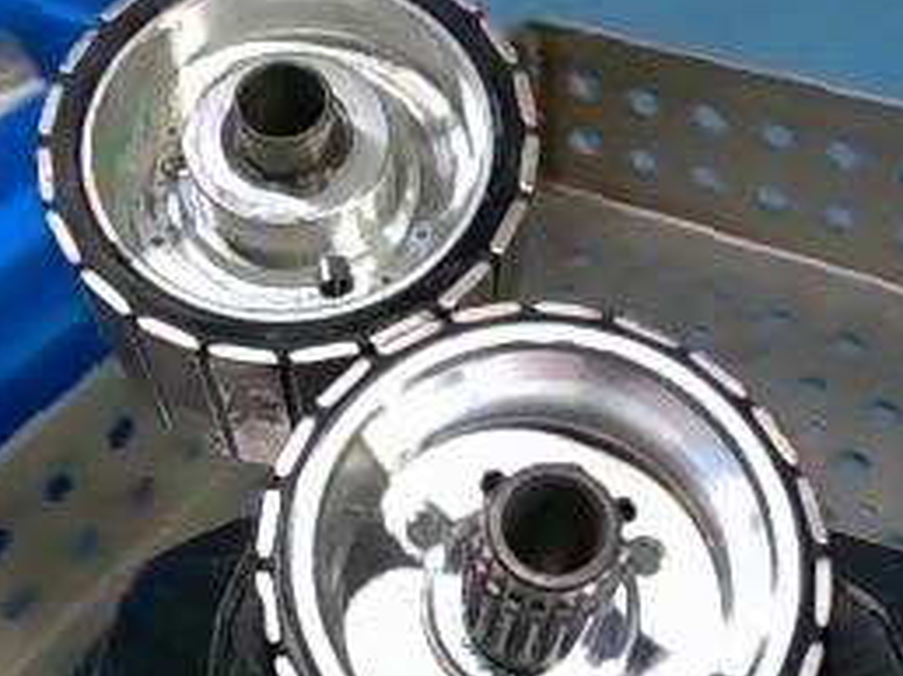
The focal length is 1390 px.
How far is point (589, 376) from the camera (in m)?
0.09
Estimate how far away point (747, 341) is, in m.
0.28
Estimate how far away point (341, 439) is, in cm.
8.7
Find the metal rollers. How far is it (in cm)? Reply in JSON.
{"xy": [544, 576], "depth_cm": 7.6}
